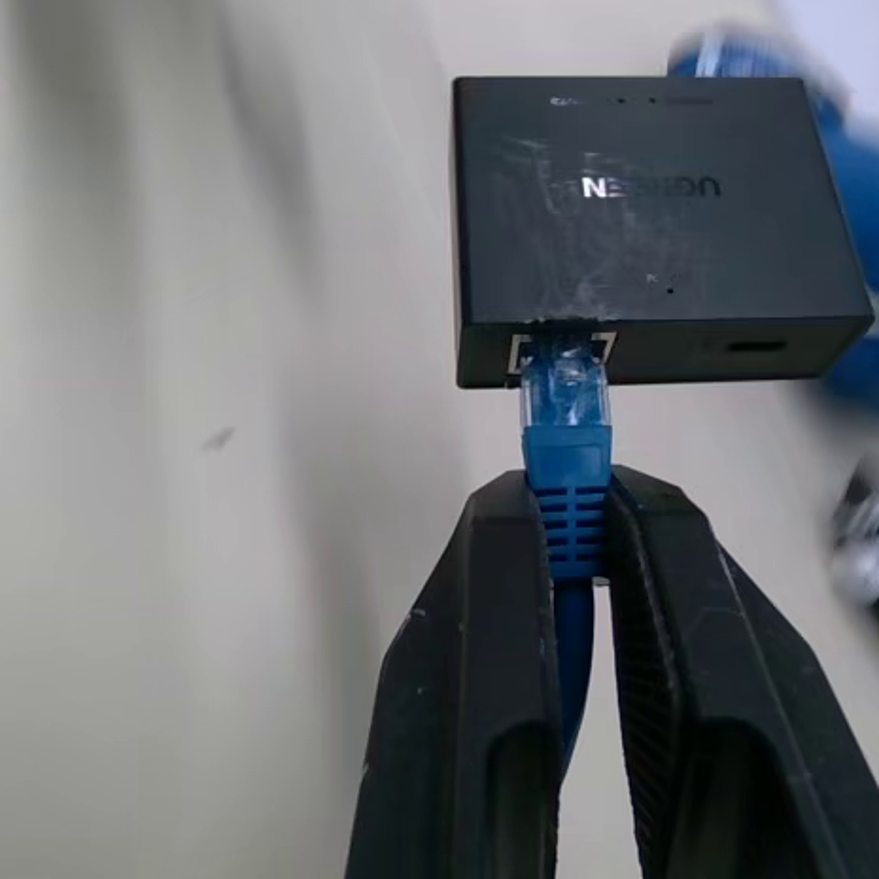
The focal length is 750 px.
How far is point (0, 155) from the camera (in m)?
0.192
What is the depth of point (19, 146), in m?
0.197
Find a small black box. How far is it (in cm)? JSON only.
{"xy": [658, 216], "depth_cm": 9.7}
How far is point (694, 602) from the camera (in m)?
0.067
